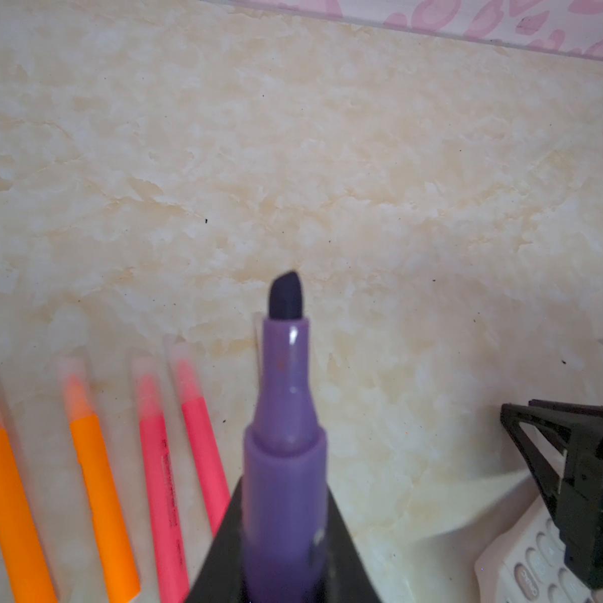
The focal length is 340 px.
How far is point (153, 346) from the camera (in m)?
0.23
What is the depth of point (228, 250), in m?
0.27
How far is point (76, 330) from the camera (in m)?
0.23
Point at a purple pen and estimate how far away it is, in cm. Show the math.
Location: (284, 522)
Edges: (244, 437), (326, 437)
Apparent span = 326 - 244 = 82 px
Actual span: about 1.5 cm
Distance from the camera = focal length * actual span / apparent span = 340 * 1.5 / 82 = 6.2 cm
